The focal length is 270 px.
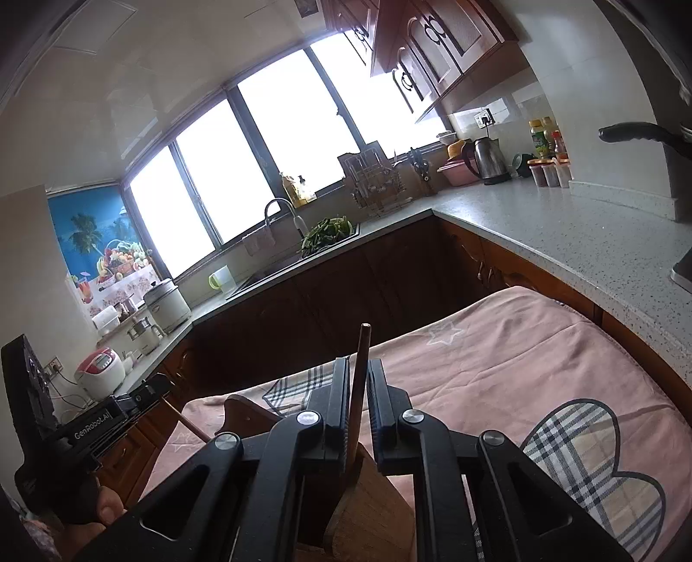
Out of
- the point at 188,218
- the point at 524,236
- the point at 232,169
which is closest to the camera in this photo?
the point at 524,236

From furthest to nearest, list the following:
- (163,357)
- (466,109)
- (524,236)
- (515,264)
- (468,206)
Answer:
(466,109) → (163,357) → (468,206) → (515,264) → (524,236)

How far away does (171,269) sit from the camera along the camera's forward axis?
81.03 inches

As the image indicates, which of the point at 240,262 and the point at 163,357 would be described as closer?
the point at 163,357

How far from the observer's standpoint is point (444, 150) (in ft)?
4.773

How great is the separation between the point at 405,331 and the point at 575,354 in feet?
3.671

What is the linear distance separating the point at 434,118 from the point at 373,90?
49.3cm

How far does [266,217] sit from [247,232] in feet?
1.401

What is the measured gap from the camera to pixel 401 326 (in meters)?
1.329

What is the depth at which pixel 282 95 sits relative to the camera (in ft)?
4.966

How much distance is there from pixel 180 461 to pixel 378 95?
216.8cm

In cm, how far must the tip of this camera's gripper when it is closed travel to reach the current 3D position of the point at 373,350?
33.4

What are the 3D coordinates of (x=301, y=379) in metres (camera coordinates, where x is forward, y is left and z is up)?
(0.472, 0.092, -0.153)

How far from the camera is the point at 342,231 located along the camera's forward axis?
4.472 ft

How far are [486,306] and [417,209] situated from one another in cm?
91.3

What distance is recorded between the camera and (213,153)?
5.526 ft

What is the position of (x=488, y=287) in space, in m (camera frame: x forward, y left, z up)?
(0.744, -0.422, 0.028)

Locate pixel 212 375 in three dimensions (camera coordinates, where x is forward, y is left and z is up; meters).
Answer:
(1.374, 0.824, -0.462)

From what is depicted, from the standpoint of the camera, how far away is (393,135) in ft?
5.300

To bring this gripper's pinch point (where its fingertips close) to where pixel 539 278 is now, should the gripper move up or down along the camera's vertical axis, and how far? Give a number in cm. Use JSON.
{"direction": "up", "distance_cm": 7.2}

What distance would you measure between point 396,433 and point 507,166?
4.337 ft

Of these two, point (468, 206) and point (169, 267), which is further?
point (169, 267)

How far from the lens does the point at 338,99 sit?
151.8cm

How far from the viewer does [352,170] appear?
1.387 meters

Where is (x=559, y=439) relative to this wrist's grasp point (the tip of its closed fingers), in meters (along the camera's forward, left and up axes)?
(0.034, -0.193, -0.096)

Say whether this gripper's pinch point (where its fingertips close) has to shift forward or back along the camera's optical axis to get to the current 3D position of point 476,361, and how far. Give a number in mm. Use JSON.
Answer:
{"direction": "forward", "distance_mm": 193}

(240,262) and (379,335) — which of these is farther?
(240,262)
